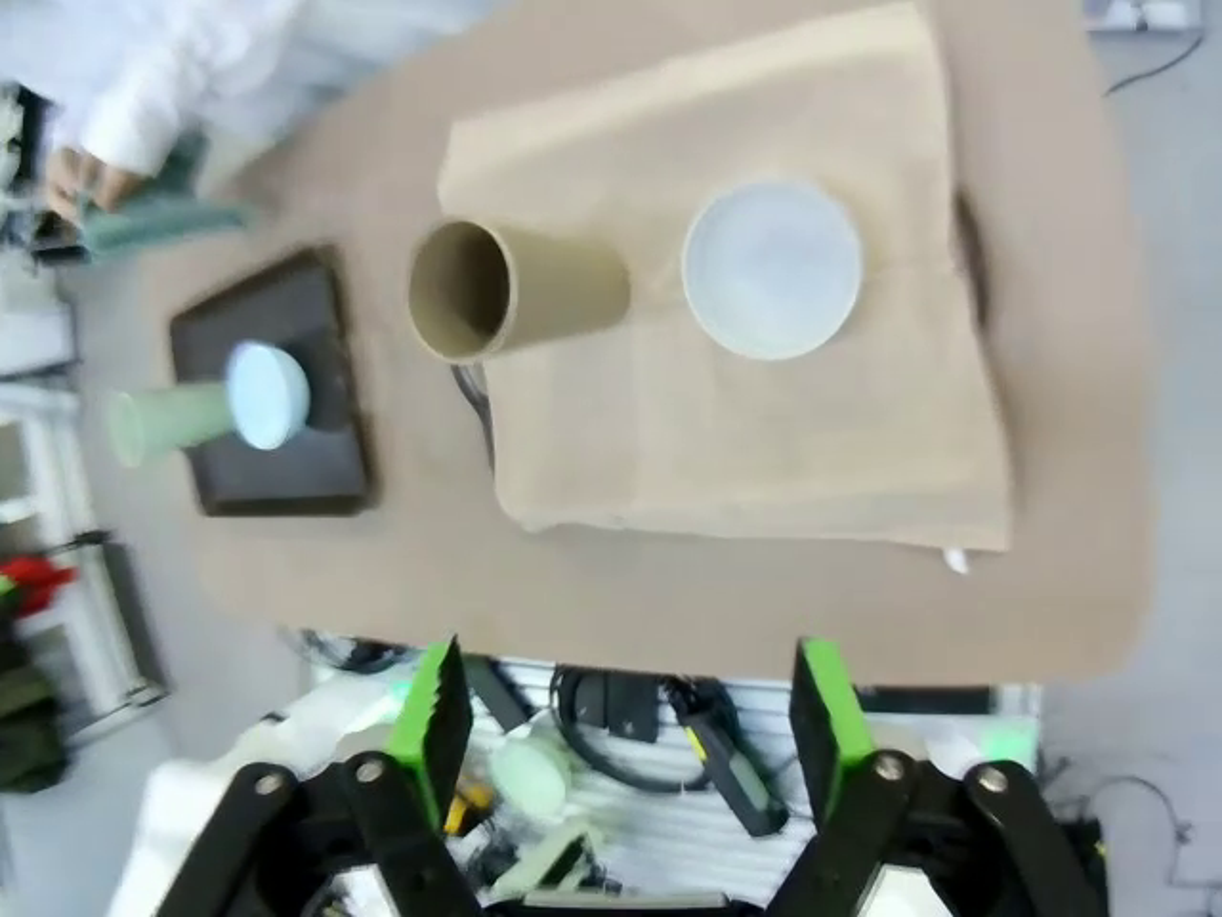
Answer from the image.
Determine the vector, in inches, from the camera's origin to the brown cup, with components along x forward, y right, z down.
14.7, -1.9, -4.2
